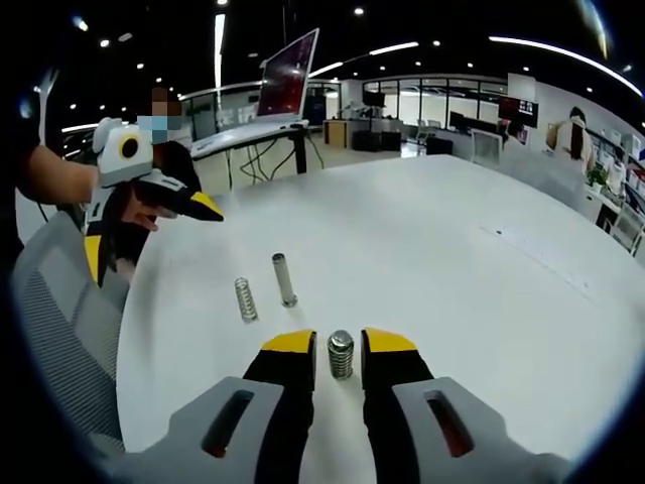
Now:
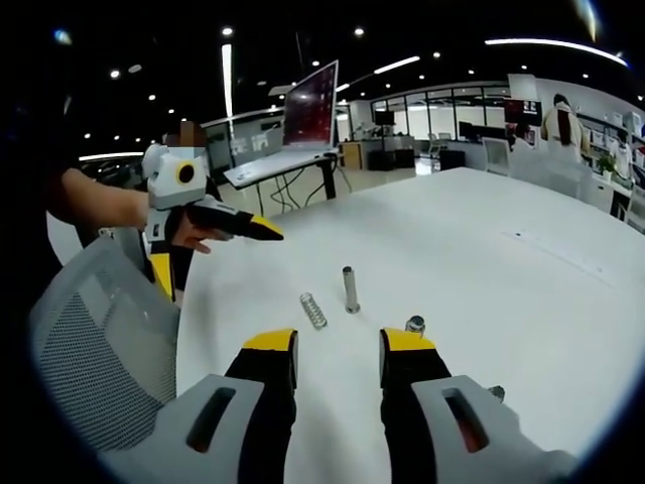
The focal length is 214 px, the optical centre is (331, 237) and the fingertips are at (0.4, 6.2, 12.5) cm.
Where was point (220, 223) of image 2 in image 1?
[163, 200]
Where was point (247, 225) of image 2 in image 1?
[188, 203]
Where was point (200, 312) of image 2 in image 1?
[145, 290]
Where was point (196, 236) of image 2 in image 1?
[144, 212]
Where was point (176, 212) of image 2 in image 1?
[123, 188]
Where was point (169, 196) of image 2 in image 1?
[114, 172]
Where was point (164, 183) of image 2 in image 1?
[108, 158]
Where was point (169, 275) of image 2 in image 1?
[97, 258]
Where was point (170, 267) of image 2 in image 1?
[100, 250]
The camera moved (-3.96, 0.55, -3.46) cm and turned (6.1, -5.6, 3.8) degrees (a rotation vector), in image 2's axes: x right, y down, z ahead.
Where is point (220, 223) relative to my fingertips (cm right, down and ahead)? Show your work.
In image 1: (163, 200)
Lens distortion: too large to triangulate
Depth ≈ 25.0 cm
Right of the camera ≈ -14.3 cm
Down from the camera ≈ -1.8 cm
Offset = (right, down, depth) - fingertips = (-14.3, -1.8, 25.0) - (0.4, 6.2, 12.5) = (-14.7, -8.0, 12.5) cm
If I closed now, would that point be between the fingertips? no
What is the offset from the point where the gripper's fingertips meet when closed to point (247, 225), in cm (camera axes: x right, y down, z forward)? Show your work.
In image 1: (188, 203)
Lens distortion: too large to triangulate
Depth ≈ 25.3 cm
Right of the camera ≈ -10.5 cm
Down from the camera ≈ -1.5 cm
Offset = (right, down, depth) - fingertips = (-10.5, -1.5, 25.3) - (0.4, 6.2, 12.5) = (-10.9, -7.7, 12.8) cm
If I closed now, would that point be between the fingertips? no
